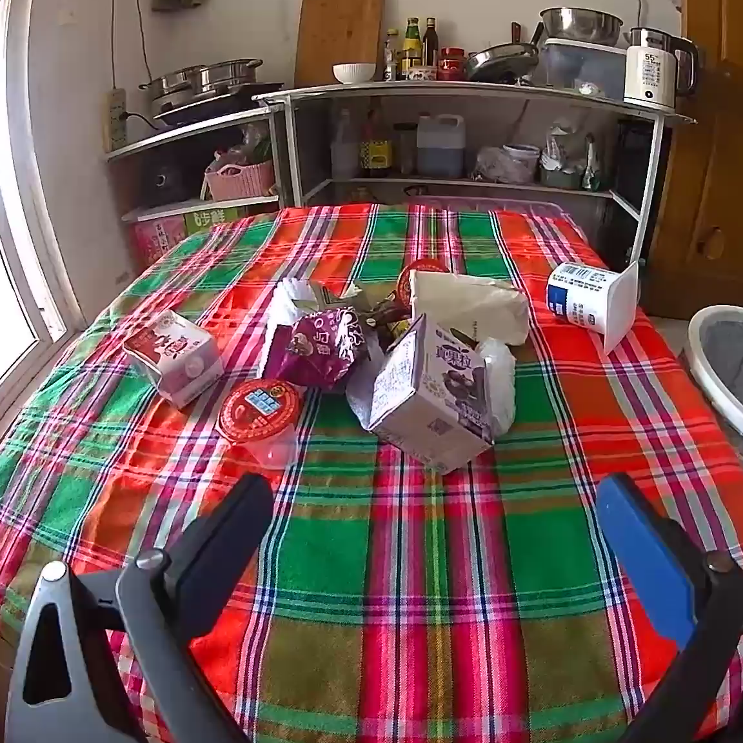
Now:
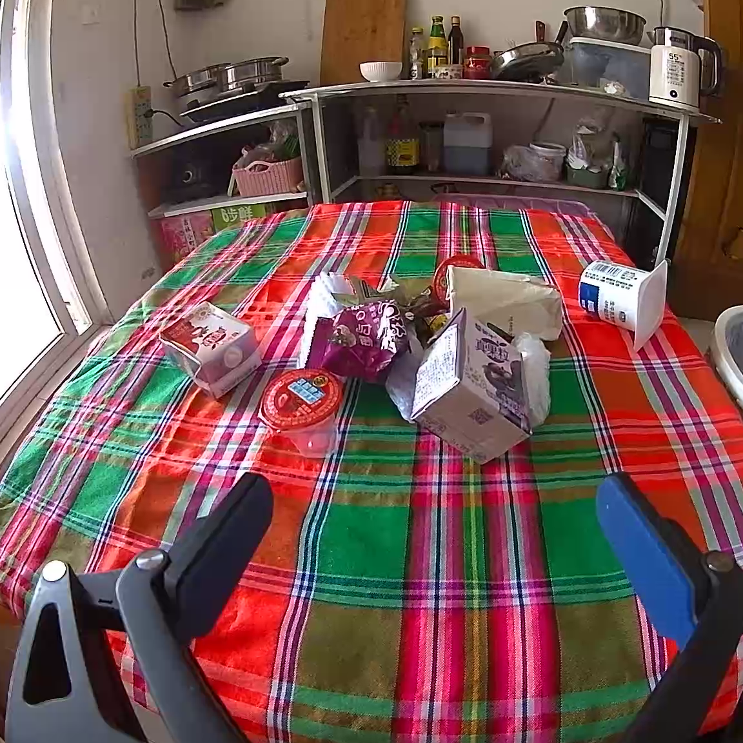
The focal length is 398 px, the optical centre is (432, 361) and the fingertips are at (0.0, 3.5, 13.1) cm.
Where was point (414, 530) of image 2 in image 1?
[374, 544]
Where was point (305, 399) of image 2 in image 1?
[261, 411]
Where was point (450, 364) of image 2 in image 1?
[407, 373]
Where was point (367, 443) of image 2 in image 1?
[327, 454]
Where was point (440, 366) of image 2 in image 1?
[397, 375]
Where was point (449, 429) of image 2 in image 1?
[407, 440]
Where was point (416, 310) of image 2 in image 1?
[379, 316]
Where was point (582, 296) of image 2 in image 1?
[549, 299]
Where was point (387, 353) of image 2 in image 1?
[344, 362]
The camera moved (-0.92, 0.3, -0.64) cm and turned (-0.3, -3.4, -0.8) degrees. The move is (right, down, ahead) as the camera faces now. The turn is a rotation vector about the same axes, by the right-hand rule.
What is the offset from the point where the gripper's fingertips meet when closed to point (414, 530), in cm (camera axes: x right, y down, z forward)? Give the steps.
Same point in image 1: (374, 544)
Lens distortion: too large to triangulate
Depth by eye ≈ 18.1 cm
Right of the camera ≈ -0.9 cm
Down from the camera ≈ 8.2 cm
Offset = (right, down, depth) − fingertips = (-0.9, 8.2, 18.1) − (0.0, 3.5, 13.1) = (-0.9, 4.7, 5.0) cm
Is that point where the fingertips would close? no
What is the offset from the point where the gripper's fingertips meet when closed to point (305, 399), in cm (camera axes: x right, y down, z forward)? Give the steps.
Same point in image 1: (261, 411)
Lens distortion: too large to triangulate
Depth by eye ≈ 19.7 cm
Right of the camera ≈ -6.6 cm
Down from the camera ≈ 2.0 cm
Offset = (right, down, depth) − fingertips = (-6.6, 2.0, 19.7) − (0.0, 3.5, 13.1) = (-6.6, -1.5, 6.6) cm
Is that point where the fingertips would close? no
